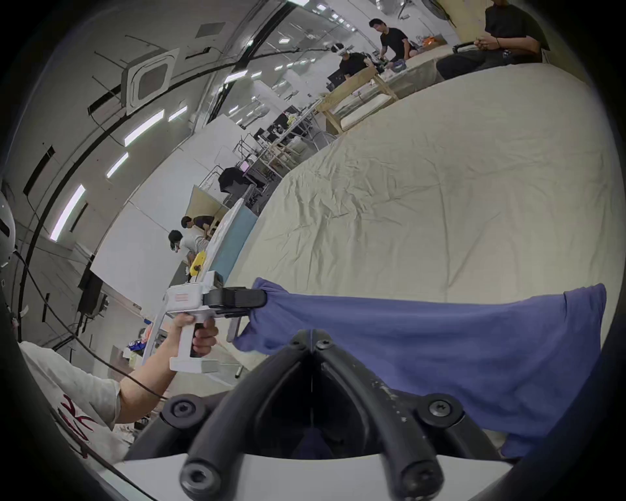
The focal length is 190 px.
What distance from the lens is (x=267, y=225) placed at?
90.6cm

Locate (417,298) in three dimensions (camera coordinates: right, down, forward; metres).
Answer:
(0.149, 0.068, 0.231)

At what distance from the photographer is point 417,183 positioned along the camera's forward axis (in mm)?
336

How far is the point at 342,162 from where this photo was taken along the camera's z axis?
0.675 metres

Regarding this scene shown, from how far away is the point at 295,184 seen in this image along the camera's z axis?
3.138 ft

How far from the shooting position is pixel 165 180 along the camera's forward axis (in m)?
3.739

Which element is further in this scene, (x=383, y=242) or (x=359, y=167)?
(x=359, y=167)

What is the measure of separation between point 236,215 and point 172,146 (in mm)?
6363

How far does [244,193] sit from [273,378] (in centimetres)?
391.8

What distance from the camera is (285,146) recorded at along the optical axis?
4101 millimetres

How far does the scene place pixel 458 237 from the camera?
0.732 feet

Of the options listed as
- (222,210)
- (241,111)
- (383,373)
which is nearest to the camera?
(383,373)

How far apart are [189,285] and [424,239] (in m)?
0.442

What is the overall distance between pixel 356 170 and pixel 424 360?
0.554 m

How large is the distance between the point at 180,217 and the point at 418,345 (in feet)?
17.299

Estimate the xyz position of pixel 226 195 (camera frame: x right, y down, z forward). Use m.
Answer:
(-2.115, -1.339, 4.057)

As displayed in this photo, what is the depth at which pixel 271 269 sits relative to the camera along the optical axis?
0.612 m

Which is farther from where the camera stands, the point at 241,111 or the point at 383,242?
the point at 241,111

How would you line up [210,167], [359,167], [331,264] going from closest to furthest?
[331,264], [359,167], [210,167]

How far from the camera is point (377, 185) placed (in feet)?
1.435

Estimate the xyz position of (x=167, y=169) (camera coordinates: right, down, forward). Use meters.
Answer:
(-4.060, -2.267, 3.790)

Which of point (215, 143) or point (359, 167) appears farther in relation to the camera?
point (215, 143)

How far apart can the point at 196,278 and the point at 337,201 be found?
0.871 m
